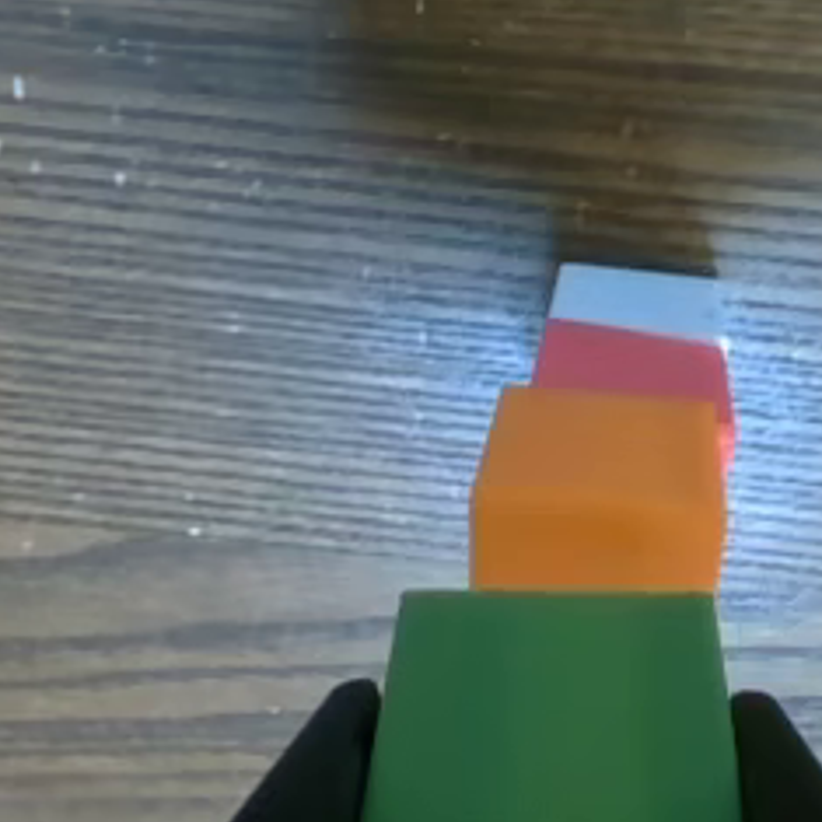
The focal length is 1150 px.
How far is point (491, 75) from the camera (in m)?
0.174
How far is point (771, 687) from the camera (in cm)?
21.6
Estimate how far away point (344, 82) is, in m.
0.176
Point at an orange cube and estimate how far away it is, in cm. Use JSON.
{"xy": [599, 505], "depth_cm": 12.0}
